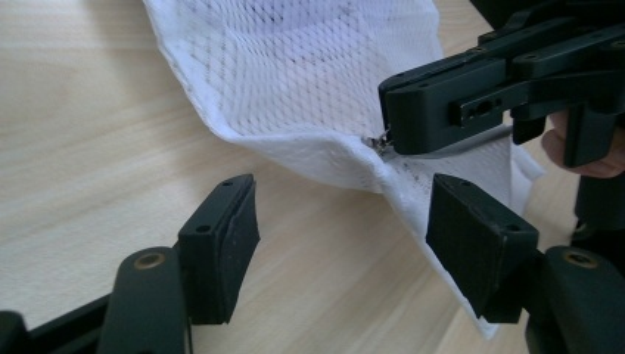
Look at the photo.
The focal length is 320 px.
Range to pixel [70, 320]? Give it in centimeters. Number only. 6.0
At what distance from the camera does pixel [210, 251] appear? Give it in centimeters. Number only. 6.9
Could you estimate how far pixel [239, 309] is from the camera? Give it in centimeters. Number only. 12.9
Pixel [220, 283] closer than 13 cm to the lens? yes
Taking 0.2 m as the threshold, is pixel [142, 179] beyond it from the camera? no
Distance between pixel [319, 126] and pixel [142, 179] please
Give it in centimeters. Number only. 9.6
